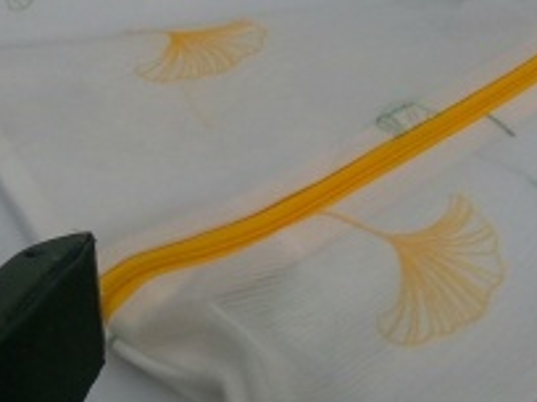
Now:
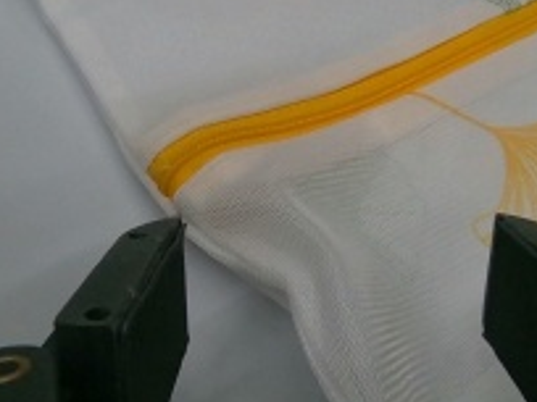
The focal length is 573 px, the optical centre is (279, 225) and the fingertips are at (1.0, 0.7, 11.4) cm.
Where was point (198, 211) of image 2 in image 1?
[132, 332]
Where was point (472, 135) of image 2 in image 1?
[372, 244]
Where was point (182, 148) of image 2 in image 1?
[116, 276]
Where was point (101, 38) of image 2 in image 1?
[37, 184]
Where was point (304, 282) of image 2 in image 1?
[232, 383]
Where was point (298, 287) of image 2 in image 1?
[228, 387]
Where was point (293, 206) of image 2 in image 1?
[219, 319]
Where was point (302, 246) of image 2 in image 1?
[229, 353]
